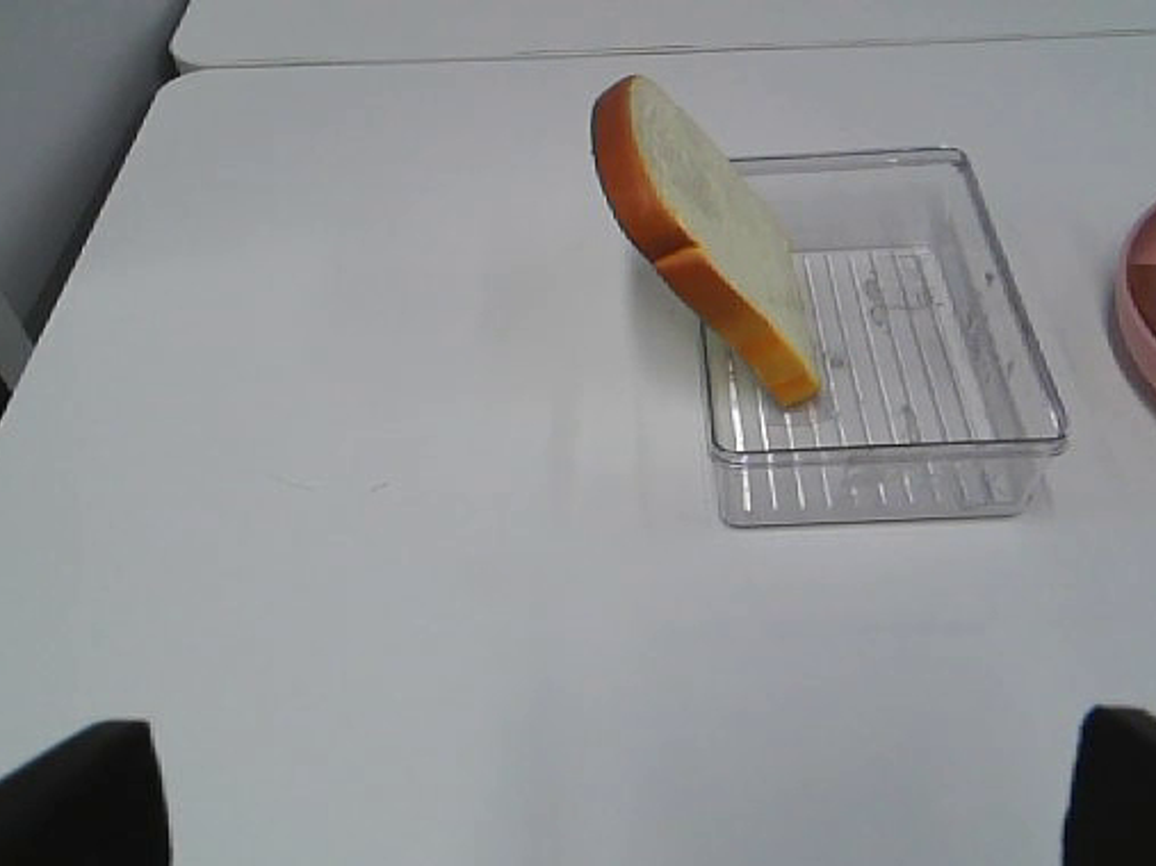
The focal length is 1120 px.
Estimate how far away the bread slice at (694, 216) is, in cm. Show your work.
Physical size: about 14.2 cm
Edges: (596, 102), (817, 360)
Apparent size = sqrt((817 - 596)^2 + (360 - 102)^2) = 340 px
Depth = focal length * physical size / apparent size = 1120 * 14.2 / 340 = 46.8 cm
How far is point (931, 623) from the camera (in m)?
0.422
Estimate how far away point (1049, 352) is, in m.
0.514
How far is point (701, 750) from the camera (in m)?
0.390
